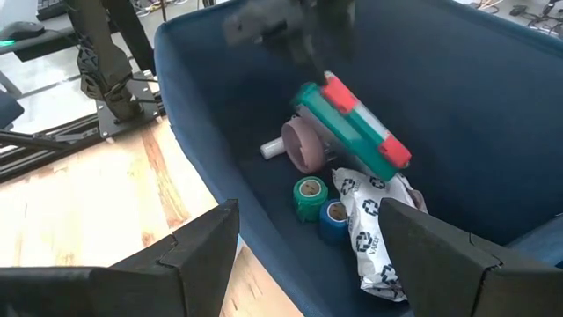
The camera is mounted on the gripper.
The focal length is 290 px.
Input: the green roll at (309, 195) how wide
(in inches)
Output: 2 in
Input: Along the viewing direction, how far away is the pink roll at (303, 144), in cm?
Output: 41 cm
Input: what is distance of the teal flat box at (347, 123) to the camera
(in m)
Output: 0.31 m
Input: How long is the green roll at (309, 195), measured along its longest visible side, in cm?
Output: 6 cm
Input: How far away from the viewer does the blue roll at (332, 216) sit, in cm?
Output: 38 cm
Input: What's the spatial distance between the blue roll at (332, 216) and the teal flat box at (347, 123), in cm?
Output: 13 cm
